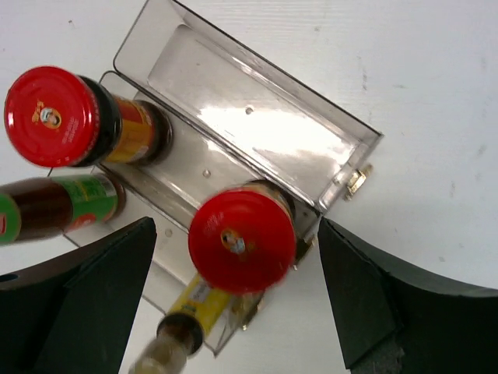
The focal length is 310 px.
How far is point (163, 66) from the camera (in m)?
0.319
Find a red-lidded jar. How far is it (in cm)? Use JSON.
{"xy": [64, 121], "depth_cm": 19.3}
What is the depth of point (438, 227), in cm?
29.6
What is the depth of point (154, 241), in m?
0.150
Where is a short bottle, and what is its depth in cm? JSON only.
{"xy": [40, 208], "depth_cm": 22.7}
